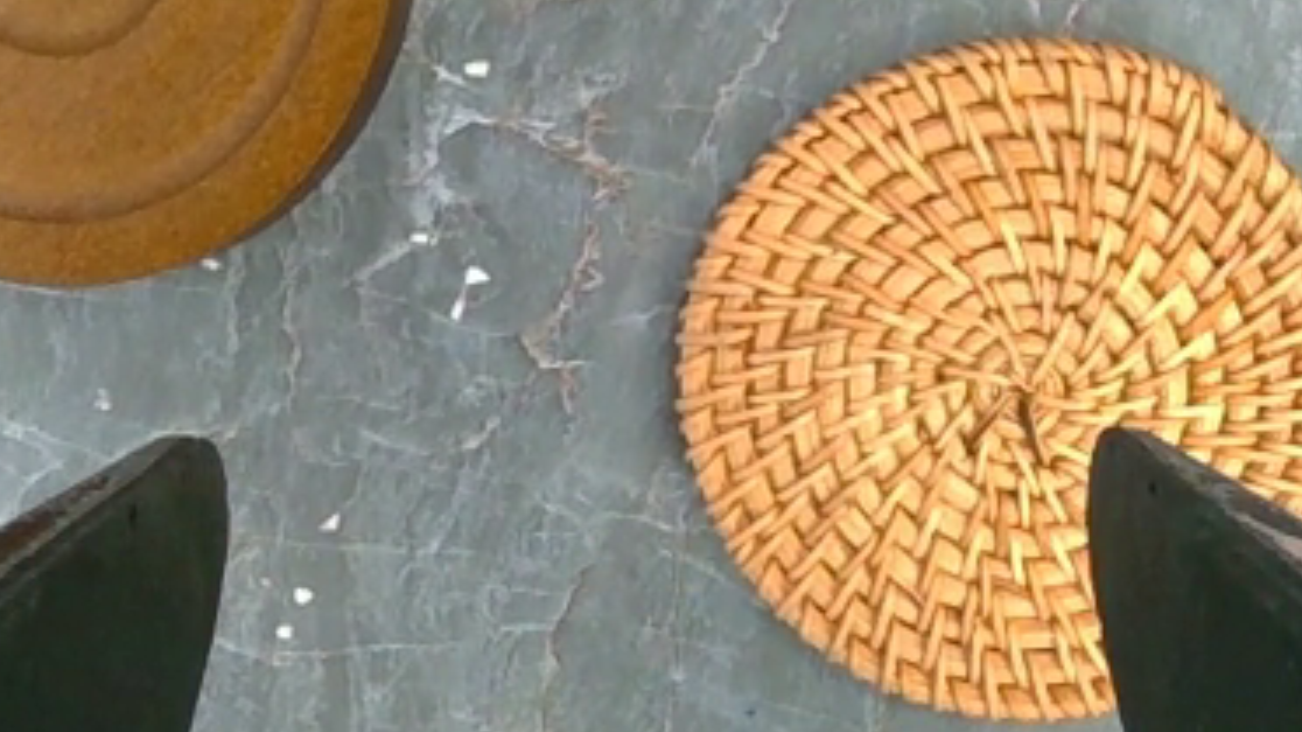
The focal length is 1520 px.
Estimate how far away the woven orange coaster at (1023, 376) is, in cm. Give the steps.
Actual size ≈ 9.7 cm
Edge pixels: (748, 577), (1284, 161)
Size in pixels = √((1284 - 748)² + (577 - 161)²) = 678 px
Depth = focal length · actual size / size in pixels = 1520 · 9.7 / 678 = 21.7 cm
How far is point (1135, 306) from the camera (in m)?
0.21
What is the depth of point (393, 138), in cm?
23.1
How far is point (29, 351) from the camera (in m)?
0.25
